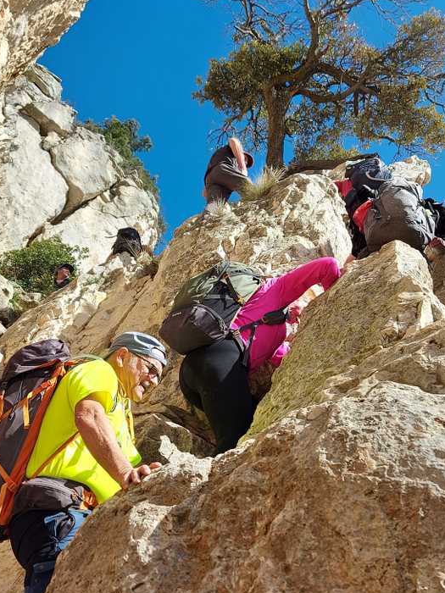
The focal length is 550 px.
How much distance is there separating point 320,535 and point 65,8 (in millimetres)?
8443

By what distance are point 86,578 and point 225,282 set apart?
2.86 m

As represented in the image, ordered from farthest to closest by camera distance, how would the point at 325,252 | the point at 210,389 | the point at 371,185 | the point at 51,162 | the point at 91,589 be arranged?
the point at 51,162
the point at 325,252
the point at 371,185
the point at 210,389
the point at 91,589

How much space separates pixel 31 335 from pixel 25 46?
428 centimetres

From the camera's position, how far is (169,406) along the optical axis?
5.18 metres

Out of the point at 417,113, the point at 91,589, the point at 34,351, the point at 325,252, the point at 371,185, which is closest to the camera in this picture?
the point at 91,589

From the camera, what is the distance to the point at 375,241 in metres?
5.28

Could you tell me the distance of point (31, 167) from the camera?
19.1 metres

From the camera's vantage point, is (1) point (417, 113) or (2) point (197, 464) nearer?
(2) point (197, 464)

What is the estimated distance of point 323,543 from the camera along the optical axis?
5.90 feet

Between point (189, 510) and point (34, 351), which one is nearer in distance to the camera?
point (189, 510)

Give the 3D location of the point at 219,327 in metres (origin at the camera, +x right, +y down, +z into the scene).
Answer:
(-0.02, 0.24, 4.28)

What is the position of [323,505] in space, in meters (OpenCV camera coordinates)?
(0.35, 0.72, 1.88)

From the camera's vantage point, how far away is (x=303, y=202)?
887 centimetres

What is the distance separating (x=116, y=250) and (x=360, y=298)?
32.9ft

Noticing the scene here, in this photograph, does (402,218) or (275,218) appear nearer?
(402,218)

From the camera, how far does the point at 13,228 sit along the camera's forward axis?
1725 centimetres

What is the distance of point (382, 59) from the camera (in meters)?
14.1

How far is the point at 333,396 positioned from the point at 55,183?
18.6 meters

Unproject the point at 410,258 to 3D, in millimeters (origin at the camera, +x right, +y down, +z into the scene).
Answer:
(1492, -298, 4350)

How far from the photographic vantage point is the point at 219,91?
14.7 m

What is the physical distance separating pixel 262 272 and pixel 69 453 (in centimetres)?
423

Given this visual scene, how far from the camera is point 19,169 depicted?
18667mm
